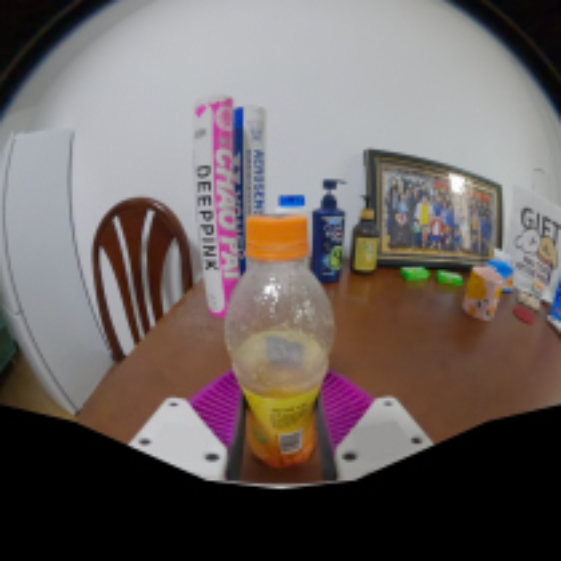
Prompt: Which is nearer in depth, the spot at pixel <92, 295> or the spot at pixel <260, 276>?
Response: The spot at pixel <260, 276> is closer to the camera.

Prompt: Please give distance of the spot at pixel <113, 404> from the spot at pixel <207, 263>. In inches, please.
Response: Best guess: 10.9 inches.

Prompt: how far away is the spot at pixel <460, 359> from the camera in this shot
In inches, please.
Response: 10.7 inches or so.

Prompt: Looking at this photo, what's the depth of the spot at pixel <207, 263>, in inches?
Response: Approximately 15.1 inches.

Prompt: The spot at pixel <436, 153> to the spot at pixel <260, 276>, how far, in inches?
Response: I'd say 33.3 inches.

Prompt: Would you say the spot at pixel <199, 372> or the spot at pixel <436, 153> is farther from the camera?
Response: The spot at pixel <436, 153> lies farther out.

